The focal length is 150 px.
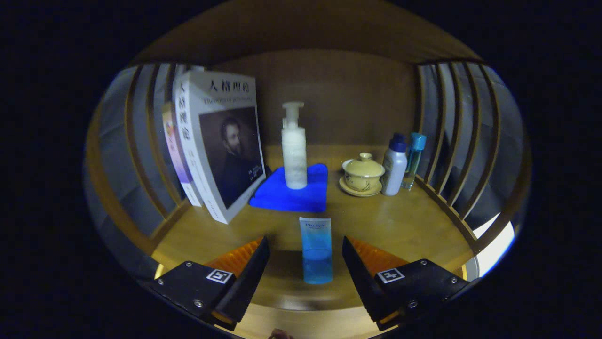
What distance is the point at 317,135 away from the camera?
0.346m

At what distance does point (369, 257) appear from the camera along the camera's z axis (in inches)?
3.80

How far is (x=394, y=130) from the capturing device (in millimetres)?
325

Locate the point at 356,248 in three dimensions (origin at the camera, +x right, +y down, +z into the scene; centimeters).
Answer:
(4.5, 7.4, 11.6)

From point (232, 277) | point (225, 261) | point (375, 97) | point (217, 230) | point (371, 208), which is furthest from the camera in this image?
point (375, 97)

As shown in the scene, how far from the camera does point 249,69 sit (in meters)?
0.255

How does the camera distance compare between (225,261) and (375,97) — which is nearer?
(225,261)

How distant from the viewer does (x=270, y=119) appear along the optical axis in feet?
1.072

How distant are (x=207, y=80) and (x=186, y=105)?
4.8cm

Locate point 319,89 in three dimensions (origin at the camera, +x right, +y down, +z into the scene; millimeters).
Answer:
(29, -216, 286)

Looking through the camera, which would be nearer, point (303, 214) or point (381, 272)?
point (381, 272)

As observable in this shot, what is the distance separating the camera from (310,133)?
1.125 feet

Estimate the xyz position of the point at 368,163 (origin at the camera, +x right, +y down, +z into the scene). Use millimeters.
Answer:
(115, -27, 267)

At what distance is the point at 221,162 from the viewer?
7.85 inches

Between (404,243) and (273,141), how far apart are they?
355mm

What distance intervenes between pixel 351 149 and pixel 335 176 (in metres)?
0.088

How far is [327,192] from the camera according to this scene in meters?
0.300

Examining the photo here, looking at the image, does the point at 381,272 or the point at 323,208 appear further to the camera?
the point at 323,208

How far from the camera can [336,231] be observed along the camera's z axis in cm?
20.8

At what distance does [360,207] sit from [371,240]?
80 mm

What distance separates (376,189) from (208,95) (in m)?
0.328

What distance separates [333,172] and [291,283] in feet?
0.978

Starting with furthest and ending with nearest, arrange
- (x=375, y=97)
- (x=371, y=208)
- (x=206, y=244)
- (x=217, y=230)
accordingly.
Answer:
(x=375, y=97), (x=371, y=208), (x=217, y=230), (x=206, y=244)
